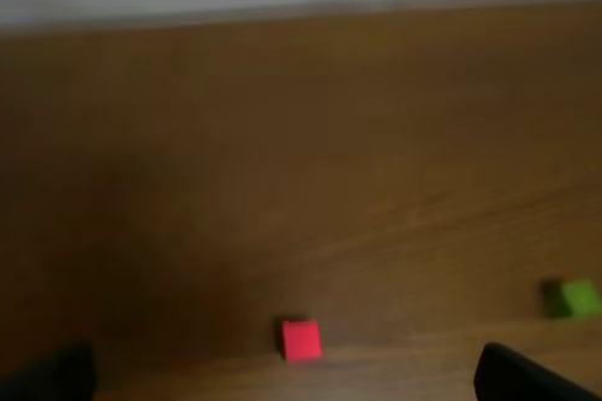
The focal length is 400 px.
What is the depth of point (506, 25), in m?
0.482
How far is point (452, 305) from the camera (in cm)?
34.2
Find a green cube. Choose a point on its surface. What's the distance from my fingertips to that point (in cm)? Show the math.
Where the fingertips would meet: at (280, 366), depth: about 9.6 cm
Green cube: at (574, 301), depth: about 32.2 cm
Ahead = object depth - fingertip depth = 32.2 - 9.6 = 22.6 cm
Right of the fingertips: about 24.0 cm
Down from the fingertips: about 3.2 cm
Total distance = sqrt(ahead^2 + right^2 + down^2) = sqrt(22.6^2 + 24.0^2 + 3.2^2) = 33.1 cm
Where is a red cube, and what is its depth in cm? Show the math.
Location: (301, 330)
Edge pixels: (302, 321), (302, 361)
Apparent size = 361 - 321 = 40 px
Actual size: about 2.9 cm
Distance from the camera = focal length * actual size / apparent size = 400 * 2.9 / 40 = 29.0 cm
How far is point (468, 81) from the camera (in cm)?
44.4
